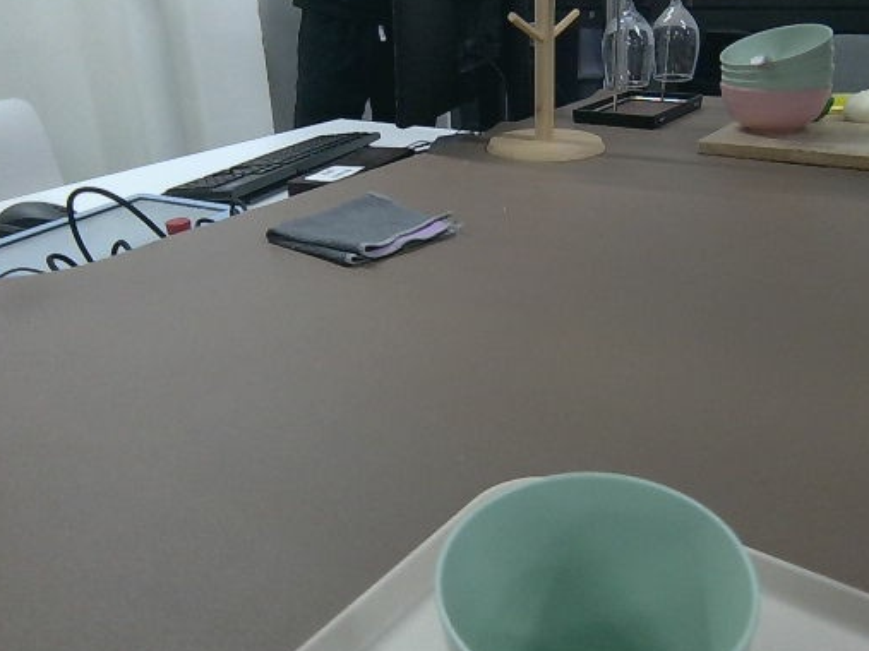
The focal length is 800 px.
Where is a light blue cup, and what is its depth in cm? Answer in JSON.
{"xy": [580, 571], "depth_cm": 25.4}
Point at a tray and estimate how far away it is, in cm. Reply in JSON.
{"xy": [823, 626], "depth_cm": 27.4}
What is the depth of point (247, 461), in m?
0.379
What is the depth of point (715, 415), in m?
0.409
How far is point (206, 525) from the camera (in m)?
0.336
